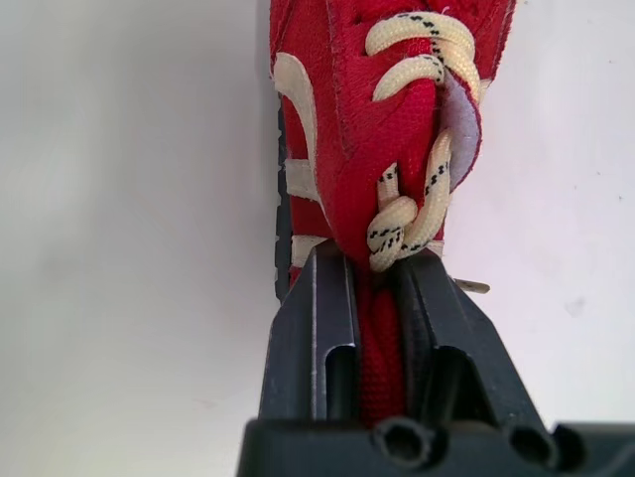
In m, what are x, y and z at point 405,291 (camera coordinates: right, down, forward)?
(0.015, 0.009, 0.070)

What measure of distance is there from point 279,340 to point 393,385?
22mm

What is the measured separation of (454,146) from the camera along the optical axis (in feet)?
0.230

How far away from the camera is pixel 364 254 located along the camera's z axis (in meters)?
0.076

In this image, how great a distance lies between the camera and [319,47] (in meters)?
0.080

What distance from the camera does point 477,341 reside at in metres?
0.062

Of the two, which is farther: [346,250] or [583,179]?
[583,179]

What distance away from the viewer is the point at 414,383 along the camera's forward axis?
6.5 cm

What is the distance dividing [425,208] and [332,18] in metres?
0.043

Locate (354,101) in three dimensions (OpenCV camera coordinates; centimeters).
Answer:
(0.6, -2.5, 7.0)

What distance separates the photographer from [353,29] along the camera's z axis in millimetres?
74

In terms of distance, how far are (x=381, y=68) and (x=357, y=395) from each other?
0.057m

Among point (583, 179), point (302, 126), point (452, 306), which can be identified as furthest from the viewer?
point (583, 179)

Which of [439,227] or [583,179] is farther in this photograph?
[583,179]

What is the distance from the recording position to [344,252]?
0.076m

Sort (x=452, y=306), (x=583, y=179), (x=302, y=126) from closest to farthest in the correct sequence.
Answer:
(x=452, y=306) < (x=302, y=126) < (x=583, y=179)

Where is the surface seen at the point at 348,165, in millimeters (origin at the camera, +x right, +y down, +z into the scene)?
(5, -13, 68)

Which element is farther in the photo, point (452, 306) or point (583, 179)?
point (583, 179)

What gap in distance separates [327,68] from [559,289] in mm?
126

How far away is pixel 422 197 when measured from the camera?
0.071 metres

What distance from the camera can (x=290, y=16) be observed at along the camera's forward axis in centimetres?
9.6

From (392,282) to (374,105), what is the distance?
3.3cm

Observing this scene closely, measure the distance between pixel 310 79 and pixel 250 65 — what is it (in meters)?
0.051
